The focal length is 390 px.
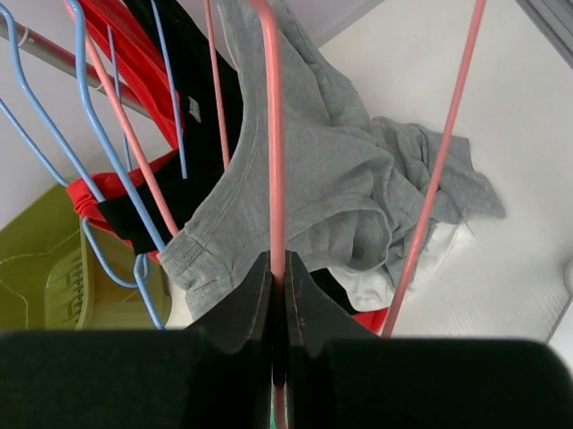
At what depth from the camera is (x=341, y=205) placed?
33.5 cm

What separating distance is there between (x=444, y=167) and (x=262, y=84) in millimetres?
258

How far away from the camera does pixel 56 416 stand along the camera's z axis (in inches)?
1.17

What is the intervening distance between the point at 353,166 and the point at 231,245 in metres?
0.173

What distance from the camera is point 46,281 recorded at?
0.831 meters

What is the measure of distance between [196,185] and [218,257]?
8.8 cm

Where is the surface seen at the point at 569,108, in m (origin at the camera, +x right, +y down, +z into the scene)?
(0.301, -0.112, 0.415)

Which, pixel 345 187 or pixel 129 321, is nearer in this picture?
pixel 345 187

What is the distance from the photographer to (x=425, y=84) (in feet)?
1.670

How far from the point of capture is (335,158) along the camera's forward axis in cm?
31.7

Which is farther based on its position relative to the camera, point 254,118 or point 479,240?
point 479,240

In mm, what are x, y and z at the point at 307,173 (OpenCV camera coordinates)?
(16, -31, 296)

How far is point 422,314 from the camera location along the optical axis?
443 mm

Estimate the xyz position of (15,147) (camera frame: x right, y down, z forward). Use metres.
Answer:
(-0.471, -0.116, 0.668)

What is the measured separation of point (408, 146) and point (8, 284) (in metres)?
0.805

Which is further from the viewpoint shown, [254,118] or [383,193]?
[383,193]

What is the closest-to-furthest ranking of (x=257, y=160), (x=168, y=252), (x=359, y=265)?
(x=168, y=252), (x=257, y=160), (x=359, y=265)

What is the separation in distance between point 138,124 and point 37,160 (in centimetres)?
20.2

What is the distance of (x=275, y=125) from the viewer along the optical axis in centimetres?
11.8

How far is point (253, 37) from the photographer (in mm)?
271

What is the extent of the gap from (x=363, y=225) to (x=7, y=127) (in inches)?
23.70

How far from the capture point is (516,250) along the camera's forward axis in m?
0.409

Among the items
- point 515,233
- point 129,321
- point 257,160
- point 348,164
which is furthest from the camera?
point 129,321
